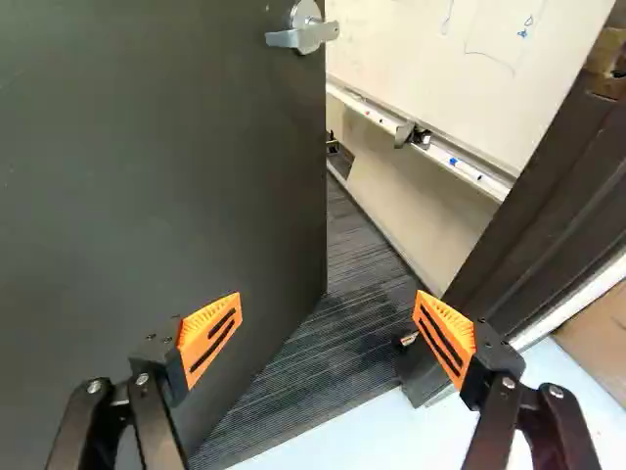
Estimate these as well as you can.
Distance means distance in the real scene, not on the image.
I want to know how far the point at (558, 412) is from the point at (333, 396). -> I get 929 mm.
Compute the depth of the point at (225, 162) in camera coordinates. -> I'd estimate 410 mm.
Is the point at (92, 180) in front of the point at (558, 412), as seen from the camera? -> no
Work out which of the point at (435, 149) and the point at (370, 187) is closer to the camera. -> The point at (435, 149) is in front.
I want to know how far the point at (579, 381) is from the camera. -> 869 mm.
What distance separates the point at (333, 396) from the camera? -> Close to 873 mm.
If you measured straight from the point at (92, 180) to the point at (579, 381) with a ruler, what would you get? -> roughly 1526 mm
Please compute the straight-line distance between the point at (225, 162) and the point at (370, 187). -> Around 1211 mm, point to point.
